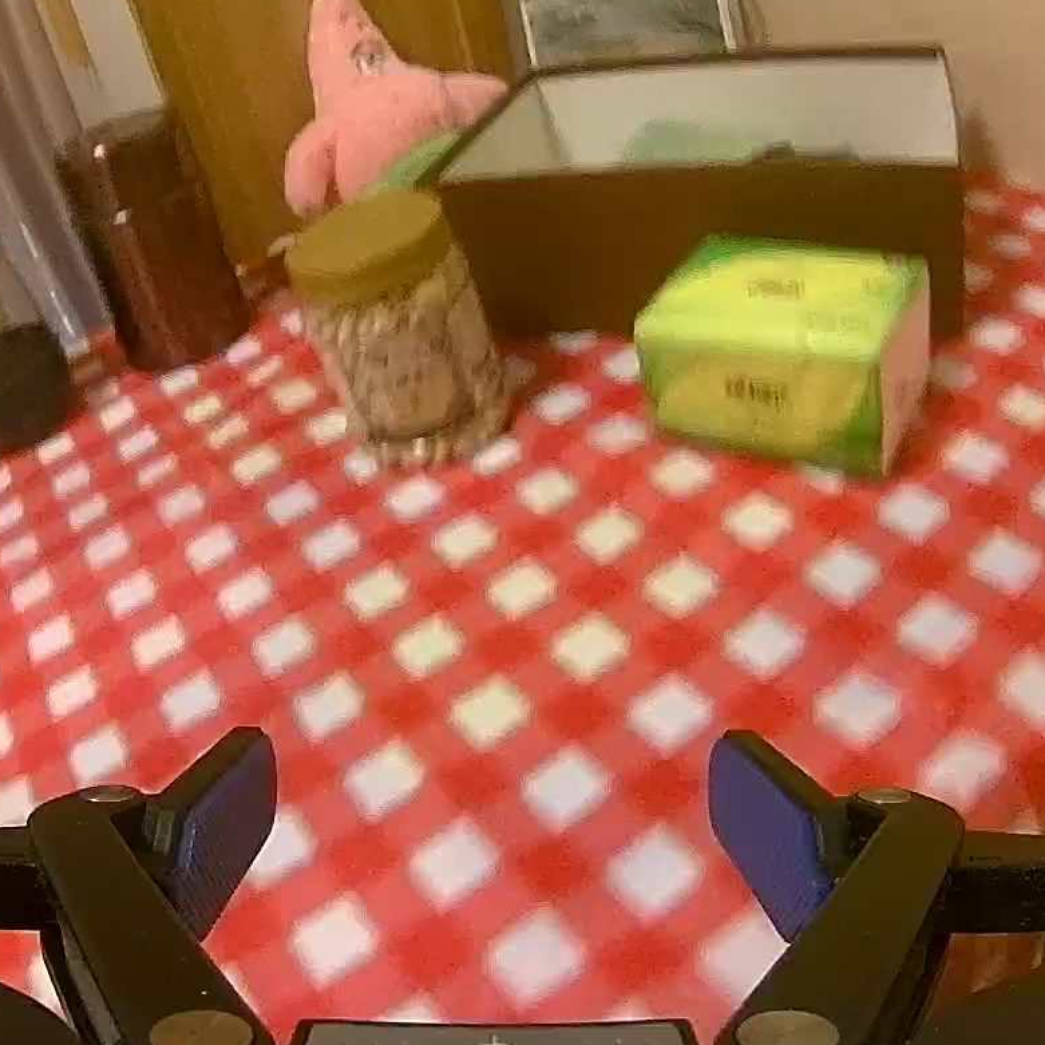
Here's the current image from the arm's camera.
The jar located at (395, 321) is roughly 9cm across.
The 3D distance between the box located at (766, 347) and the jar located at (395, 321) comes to 19cm.
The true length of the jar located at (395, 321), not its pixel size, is 16cm.
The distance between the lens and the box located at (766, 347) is 46cm.
